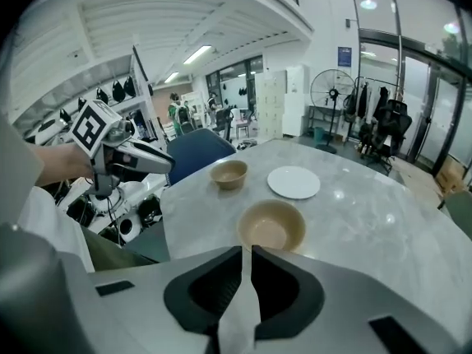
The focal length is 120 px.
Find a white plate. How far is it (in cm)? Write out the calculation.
Position in the image: (294, 182)
Edge pixels: (267, 182), (320, 182)
Apparent size = 320 − 267 = 53 px
Real size ≈ 15.6 cm
Depth = focal length × real size ÷ apparent size = 120 × 15.6 ÷ 53 = 35.3 cm
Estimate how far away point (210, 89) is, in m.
4.611
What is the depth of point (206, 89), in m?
4.435
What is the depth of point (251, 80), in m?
3.417
